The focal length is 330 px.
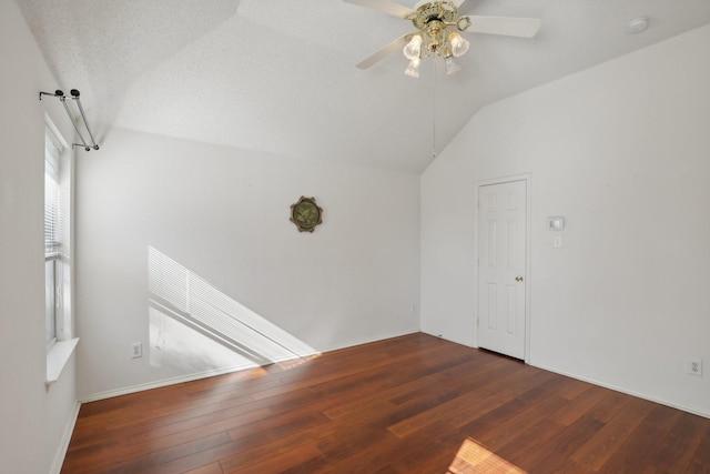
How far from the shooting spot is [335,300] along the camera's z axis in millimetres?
4059

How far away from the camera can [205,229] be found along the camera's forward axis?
3.20m

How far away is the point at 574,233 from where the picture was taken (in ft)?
10.5

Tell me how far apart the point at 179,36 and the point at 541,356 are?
4232mm

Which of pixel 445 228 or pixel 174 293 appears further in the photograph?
pixel 445 228

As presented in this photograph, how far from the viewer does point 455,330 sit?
14.2 ft

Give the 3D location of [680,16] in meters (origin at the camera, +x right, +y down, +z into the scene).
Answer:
(2.40, -1.63, 2.43)

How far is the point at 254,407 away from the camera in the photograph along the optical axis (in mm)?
2629

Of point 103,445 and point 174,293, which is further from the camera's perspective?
point 174,293

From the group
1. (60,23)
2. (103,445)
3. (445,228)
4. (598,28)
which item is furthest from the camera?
(445,228)

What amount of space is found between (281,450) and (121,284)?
6.35ft

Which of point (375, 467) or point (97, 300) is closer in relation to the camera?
point (375, 467)

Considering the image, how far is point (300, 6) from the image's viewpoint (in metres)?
2.21

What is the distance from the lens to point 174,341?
10.0ft

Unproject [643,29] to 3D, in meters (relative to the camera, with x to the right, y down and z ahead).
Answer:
(2.23, -1.60, 2.55)

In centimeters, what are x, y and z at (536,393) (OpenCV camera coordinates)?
(157, 135, 286)

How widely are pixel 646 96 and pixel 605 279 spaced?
160 cm

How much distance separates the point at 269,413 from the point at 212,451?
51 centimetres

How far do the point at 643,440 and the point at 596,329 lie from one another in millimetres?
1050

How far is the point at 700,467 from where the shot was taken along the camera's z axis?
193 cm

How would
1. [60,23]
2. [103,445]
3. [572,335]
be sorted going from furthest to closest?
[572,335] → [103,445] → [60,23]

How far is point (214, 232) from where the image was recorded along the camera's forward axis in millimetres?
3242

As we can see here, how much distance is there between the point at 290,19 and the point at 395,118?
5.45ft
